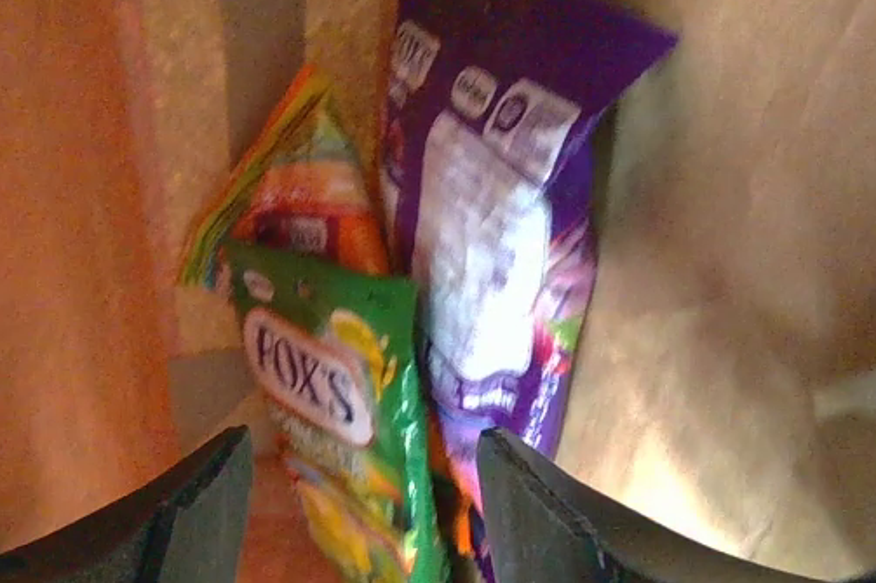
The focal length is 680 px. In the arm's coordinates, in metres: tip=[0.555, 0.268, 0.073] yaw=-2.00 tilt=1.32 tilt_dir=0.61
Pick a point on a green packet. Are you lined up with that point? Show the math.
Green packet: pixel (324, 328)
Going straight down, the gripper lands at: (622, 406)
Gap right in the picture: about -0.088 m
Gap up in the picture: about -0.003 m
Picture right, in the arm's axes = (cos(yaw), sin(yaw)) = (cos(-2.00), sin(-2.00)) = (-0.416, -0.909)
Picture up, in the arm's axes = (-sin(yaw), cos(yaw)) = (0.909, -0.416)
Move = gap right * picture right + gap up * picture up = -0.088 * (-0.416, -0.909) + (-0.003) * (0.909, -0.416) = (0.034, 0.081) m
Target = tip + move = (0.555, 0.268) + (0.034, 0.081) = (0.589, 0.349) m
Length of the move = sqrt(0.034^2 + 0.081^2) = 0.088 m
Lined up (within 0.02 m)? 0.088 >= 0.02, so no
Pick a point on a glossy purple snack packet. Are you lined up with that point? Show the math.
Glossy purple snack packet: pixel (511, 63)
Going straight down, the gripper lands at: (622, 406)
Gap right in the picture: about -0.028 m
Gap up in the picture: about 0.078 m
Picture right, in the arm's axes = (cos(yaw), sin(yaw)) = (cos(-2.00), sin(-2.00)) = (-0.416, -0.909)
Picture up, in the arm's axes = (-sin(yaw), cos(yaw)) = (0.909, -0.416)
Move = gap right * picture right + gap up * picture up = -0.028 * (-0.416, -0.909) + 0.078 * (0.909, -0.416) = (0.083, -0.007) m
Target = tip + move = (0.555, 0.268) + (0.083, -0.007) = (0.638, 0.261) m
Length of the move = sqrt(0.083^2 + (-0.007)^2) = 0.083 m
Lined up (within 0.02 m)? 0.083 >= 0.02, so no
